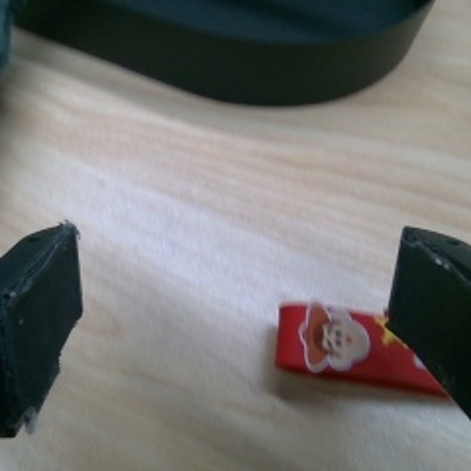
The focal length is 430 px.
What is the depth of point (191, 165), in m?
0.152
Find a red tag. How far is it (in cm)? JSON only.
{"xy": [336, 344], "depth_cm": 10.7}
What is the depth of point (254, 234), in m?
0.139
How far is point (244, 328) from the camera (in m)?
0.123
